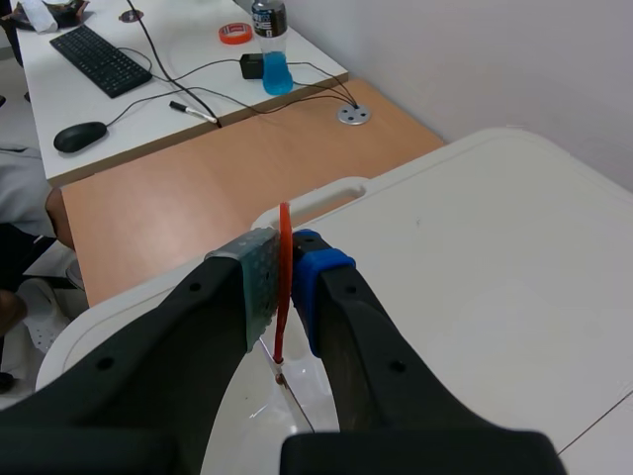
real distance pixel <149, 220> to pixel <263, 436>	52.2 centimeters
depth at pixel <263, 436>	26.1 centimeters
pixel <384, 247> camera distance	35.6 centimeters
camera-to-pixel <365, 152> distance	77.2 centimeters
